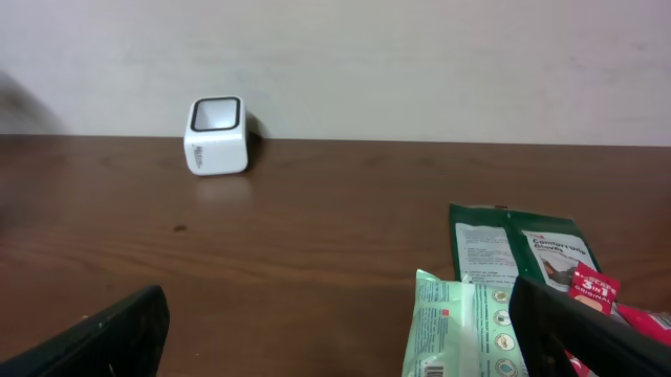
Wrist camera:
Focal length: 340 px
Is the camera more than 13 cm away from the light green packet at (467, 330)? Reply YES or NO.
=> YES
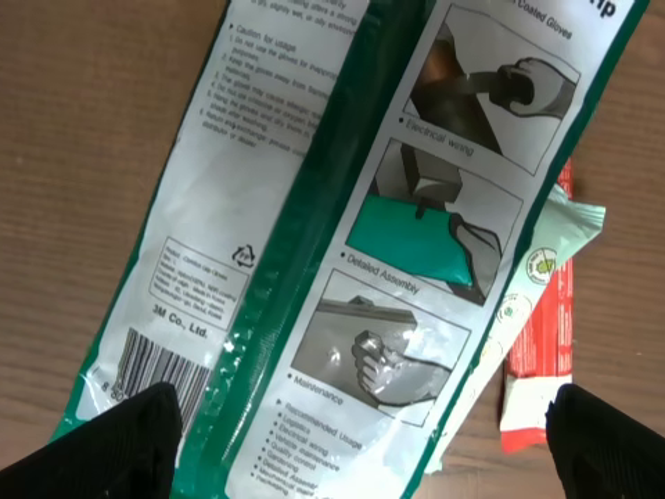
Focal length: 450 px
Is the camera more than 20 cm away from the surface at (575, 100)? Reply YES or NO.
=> NO
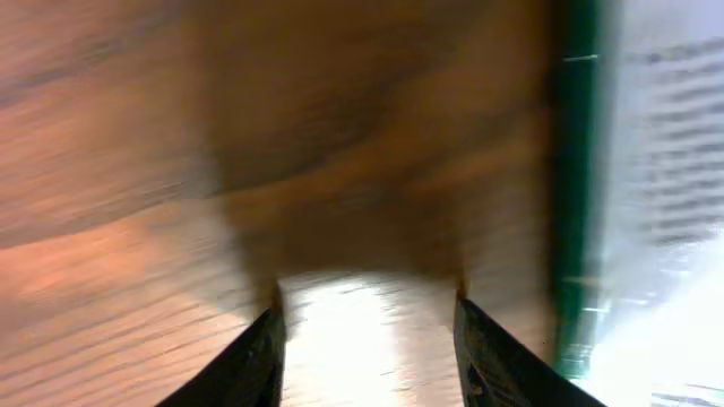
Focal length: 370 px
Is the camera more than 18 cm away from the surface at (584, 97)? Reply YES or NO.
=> NO
